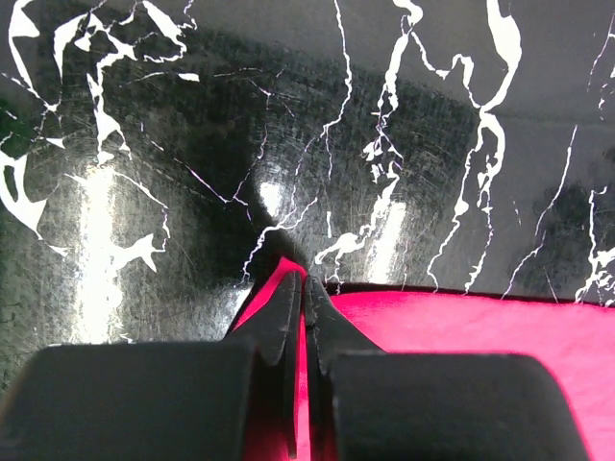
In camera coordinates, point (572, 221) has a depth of 194 mm.
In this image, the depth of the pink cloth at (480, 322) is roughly 195 mm.
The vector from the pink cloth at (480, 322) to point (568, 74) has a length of 123 mm.
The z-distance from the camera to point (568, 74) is 163 mm.
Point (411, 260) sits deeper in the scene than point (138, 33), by 59 mm.
